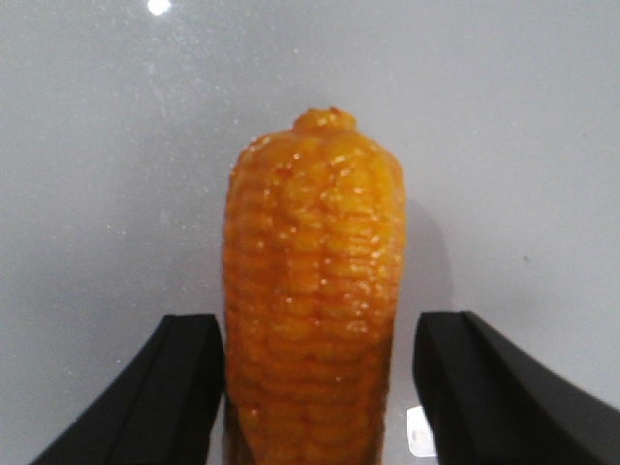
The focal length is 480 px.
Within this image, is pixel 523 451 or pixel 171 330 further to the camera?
pixel 171 330

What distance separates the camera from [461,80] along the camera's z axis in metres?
0.14

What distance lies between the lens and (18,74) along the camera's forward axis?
15.3 cm

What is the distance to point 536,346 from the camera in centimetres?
14.0

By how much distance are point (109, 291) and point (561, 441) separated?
5.00 inches

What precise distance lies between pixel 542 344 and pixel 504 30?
3.64 inches

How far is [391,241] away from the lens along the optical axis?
0.327 feet

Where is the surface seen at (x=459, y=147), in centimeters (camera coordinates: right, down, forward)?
(4.5, -2.2, 14.2)

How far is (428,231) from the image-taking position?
14.2 centimetres

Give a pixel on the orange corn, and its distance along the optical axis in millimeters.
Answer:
(312,310), 96 millimeters

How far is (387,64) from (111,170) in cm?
9.1

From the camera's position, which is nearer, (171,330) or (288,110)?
(171,330)

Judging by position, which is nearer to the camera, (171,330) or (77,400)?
(171,330)

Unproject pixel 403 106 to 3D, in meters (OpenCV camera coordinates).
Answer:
(0.029, -0.035, 0.143)

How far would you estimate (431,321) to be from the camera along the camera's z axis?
0.11 metres

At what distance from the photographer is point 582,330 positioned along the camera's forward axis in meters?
0.14

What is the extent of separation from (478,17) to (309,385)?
0.12 m

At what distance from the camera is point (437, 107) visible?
143 millimetres
